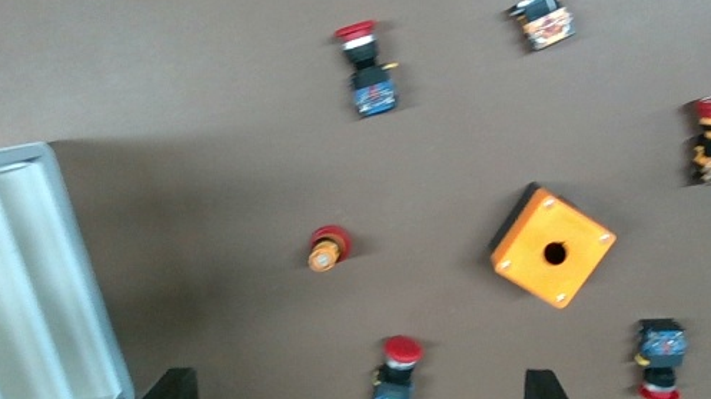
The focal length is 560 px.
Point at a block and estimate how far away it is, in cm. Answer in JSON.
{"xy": [548, 246], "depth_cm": 48.1}
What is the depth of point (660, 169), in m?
0.513
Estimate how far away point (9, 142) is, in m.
0.527
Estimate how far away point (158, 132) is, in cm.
52.1
